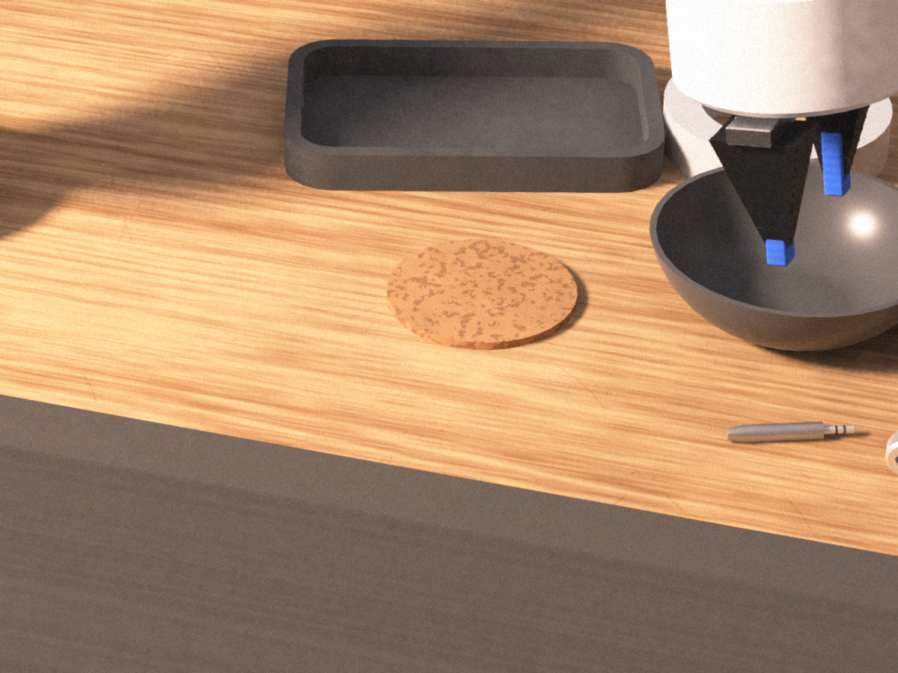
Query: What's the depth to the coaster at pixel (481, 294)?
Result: Maybe 1.25m.
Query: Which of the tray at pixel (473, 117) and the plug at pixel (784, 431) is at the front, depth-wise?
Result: Looks like the plug.
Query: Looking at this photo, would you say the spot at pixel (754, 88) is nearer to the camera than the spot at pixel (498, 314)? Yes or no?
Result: yes
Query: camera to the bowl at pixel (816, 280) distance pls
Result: Looks like 1.26m.
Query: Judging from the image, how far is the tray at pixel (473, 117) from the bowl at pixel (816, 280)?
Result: Roughly 0.21m.
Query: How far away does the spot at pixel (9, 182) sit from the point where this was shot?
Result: Approximately 1.33m.
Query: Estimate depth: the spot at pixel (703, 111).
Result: Somewhere near 1.35m.
